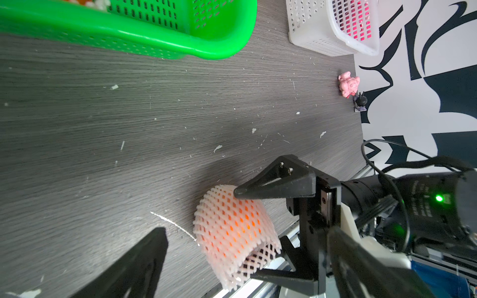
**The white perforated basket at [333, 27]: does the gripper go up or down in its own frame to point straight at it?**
up

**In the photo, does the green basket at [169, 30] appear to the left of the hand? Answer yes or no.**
yes

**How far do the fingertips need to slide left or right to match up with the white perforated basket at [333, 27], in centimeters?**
right by 14.3 centimeters

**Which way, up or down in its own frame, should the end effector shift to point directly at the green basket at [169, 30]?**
up

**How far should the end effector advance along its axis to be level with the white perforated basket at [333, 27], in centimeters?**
25.0 centimeters

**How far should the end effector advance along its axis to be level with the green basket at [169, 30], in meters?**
0.074 meters

